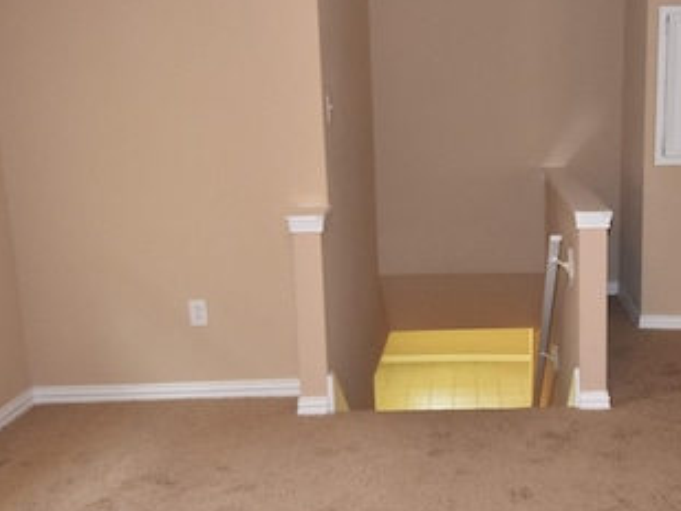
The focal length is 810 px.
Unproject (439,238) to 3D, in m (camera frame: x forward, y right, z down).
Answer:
(5.69, 0.71, -0.12)

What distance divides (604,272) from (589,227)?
0.73ft

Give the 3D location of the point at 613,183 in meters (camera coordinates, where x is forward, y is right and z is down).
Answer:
(5.33, 1.87, -0.49)

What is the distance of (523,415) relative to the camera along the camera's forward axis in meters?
3.57

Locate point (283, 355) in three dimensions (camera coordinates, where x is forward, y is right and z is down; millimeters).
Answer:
(4039, -263, 484)

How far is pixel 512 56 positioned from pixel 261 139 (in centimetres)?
227

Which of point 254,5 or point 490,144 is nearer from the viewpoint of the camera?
point 254,5

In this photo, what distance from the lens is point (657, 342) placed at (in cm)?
438

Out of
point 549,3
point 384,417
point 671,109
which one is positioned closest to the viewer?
point 384,417

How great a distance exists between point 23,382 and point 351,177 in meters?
1.93

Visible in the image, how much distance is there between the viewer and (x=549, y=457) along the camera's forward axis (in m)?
3.16

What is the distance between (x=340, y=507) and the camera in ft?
9.66

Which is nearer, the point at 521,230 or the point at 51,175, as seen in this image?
the point at 51,175

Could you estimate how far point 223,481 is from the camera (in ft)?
10.6

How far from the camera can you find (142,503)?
10.3ft

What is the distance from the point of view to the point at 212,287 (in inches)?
157

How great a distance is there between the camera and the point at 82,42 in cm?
381

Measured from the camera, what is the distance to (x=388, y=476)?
3125mm

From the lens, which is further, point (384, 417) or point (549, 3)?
point (549, 3)

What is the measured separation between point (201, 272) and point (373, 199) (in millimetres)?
1911

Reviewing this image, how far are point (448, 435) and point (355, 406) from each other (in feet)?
4.61

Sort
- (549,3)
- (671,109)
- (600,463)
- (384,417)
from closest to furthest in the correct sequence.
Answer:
1. (600,463)
2. (384,417)
3. (671,109)
4. (549,3)

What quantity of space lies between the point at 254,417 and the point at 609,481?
164 cm
